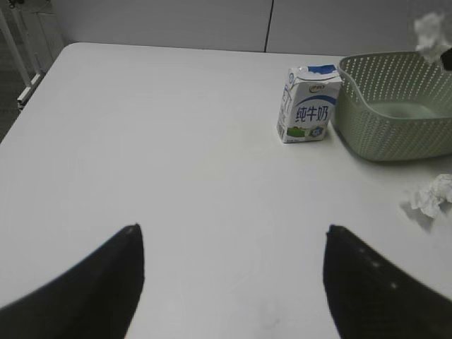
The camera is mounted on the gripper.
Prompt: my fingertips and the carton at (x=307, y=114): how far apart?
Response: approximately 36.8 centimeters

Prompt: Would moving the gripper 14 centimeters in its pointing direction leave it still before the basket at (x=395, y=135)? Return a boolean.
Response: true

Prompt: am i left of the basket
Return a boolean.
Response: true

